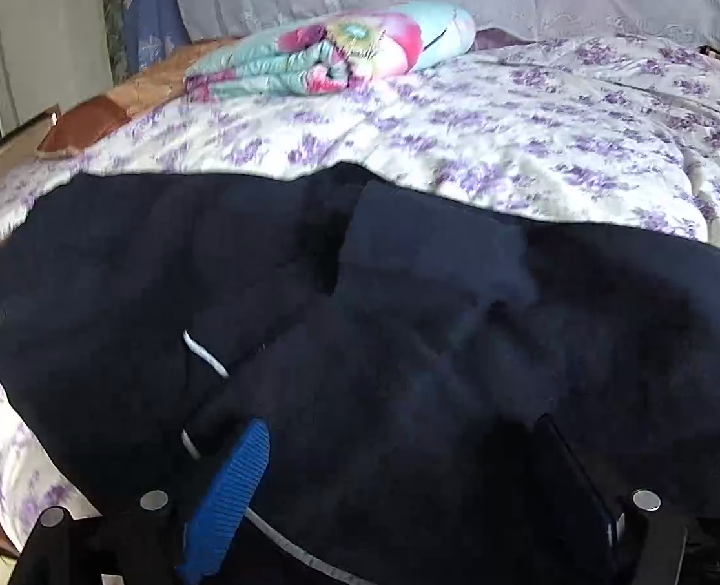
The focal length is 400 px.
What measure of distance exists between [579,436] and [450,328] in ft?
0.202

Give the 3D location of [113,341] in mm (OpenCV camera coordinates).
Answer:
(-120, 21, 165)

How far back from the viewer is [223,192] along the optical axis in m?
0.241

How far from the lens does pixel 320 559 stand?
0.087 metres

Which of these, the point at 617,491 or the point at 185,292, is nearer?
the point at 617,491

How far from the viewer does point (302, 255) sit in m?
0.193

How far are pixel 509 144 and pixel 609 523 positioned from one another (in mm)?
342

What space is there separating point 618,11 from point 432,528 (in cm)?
83.3

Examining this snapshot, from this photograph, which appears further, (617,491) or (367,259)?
(367,259)

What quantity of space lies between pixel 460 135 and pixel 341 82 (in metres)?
0.230

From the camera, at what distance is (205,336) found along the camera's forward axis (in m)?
0.158

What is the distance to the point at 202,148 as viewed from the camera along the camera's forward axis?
16.07 inches

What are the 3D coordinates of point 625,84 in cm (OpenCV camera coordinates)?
(41.0, -34.4, 46.7)

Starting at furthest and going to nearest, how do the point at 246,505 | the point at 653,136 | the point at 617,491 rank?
the point at 653,136 > the point at 246,505 > the point at 617,491

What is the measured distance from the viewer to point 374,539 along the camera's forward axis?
0.295ft

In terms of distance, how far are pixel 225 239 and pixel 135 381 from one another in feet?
0.309

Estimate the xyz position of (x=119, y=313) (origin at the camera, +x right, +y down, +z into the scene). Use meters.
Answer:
(-0.126, 0.009, 0.180)

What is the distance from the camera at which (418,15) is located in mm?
567

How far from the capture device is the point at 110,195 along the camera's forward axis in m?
0.245

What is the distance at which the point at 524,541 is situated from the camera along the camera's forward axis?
0.271 feet

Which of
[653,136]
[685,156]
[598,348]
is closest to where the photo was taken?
[598,348]

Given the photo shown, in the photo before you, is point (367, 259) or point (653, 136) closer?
point (367, 259)

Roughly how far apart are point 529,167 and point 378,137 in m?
0.154
